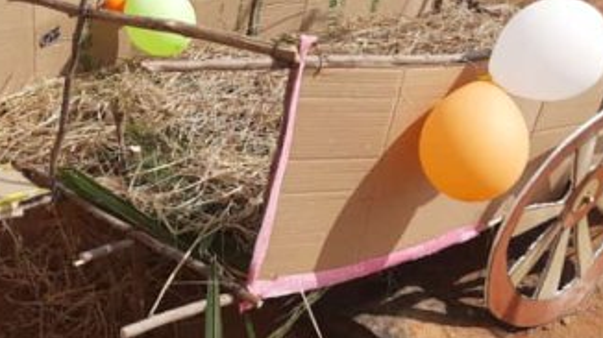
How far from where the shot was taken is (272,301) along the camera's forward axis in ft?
13.3

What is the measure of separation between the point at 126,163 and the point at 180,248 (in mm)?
446

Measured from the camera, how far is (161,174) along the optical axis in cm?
362

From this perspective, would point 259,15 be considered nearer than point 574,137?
No

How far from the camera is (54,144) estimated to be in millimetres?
3496

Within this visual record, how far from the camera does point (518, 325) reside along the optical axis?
404 centimetres

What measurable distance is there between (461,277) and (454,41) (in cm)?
119

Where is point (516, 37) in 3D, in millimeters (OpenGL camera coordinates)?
(668, 408, -3351)

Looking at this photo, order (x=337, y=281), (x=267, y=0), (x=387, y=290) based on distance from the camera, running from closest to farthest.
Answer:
(x=337, y=281)
(x=387, y=290)
(x=267, y=0)

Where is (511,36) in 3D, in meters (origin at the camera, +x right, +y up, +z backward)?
(0.65, 0.42, -3.37)

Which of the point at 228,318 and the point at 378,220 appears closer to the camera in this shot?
the point at 378,220

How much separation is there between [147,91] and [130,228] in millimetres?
810

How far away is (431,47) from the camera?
487 cm

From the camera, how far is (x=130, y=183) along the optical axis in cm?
357

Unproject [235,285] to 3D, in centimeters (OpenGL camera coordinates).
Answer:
(-19, -34, -321)

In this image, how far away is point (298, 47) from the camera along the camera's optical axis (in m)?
2.93

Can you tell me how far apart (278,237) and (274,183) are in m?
0.19

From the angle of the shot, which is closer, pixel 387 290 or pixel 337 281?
pixel 337 281

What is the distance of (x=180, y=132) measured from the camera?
3.82 meters

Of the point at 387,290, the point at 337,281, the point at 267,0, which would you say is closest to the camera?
the point at 337,281

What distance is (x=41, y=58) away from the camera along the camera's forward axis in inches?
165

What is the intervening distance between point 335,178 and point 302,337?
1026 mm

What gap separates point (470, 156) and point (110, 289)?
1371 millimetres
